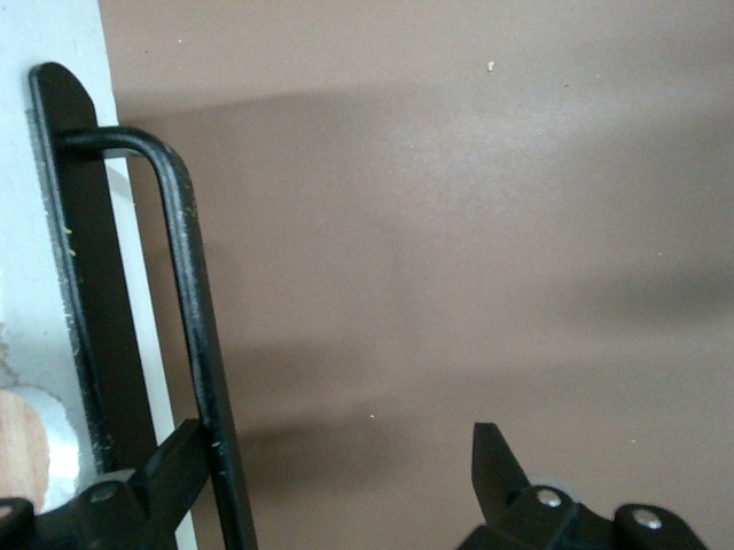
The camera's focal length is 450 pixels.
Q1. Compare the depth of the spot at [195, 370] and the spot at [508, 65]. Which is farther?
A1. spot at [508, 65]

Q2. Taking 200 mm as the threshold, is the spot at [267, 189] beyond it from the camera? Reply YES or NO.
A2. YES.

Q3. i need the depth for the spot at [493, 474]
Measure in mm. No need to be exact.
A3. 123

Q4. The spot at [297, 100] is how far from the camera (mm)? No need to be exact.
A4. 284

Q5. From where this photo was taken, how far away is the spot at [98, 217] (mm)? No need to be exact.
A5. 165

